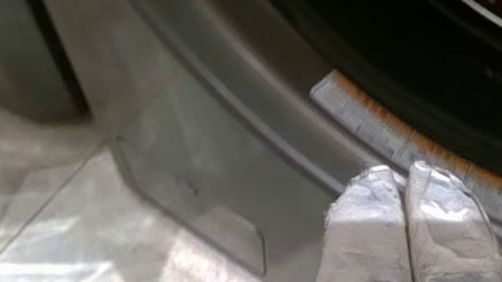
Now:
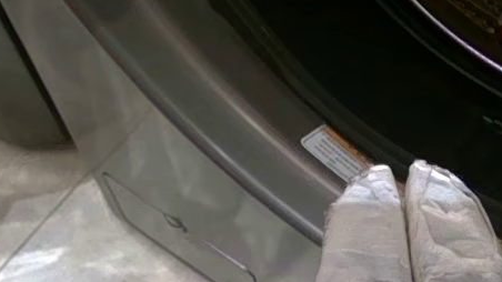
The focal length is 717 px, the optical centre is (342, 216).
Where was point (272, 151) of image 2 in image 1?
[283, 101]
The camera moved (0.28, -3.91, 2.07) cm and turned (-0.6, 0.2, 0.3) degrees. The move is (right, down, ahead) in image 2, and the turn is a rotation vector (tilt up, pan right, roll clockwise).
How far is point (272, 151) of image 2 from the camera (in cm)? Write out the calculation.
Match in image 1: (283, 101)
Lens distortion: small
With the camera's turn undone = (283, 101) rotated by (0.6, -0.2, -0.3) degrees = (280, 94)
Shift in y = 94 - 151 = -57 px
Pixels from centre = 94 - 216 = -122 px
Depth = (focal length · move down - pixels from centre · move ahead) / shift = (717 · (-3.91) - (-122) · 2.07) / (-57) = (-2803.47 - (-252.54)) / (-57) = -2550.93 / (-57) = 44.8 cm
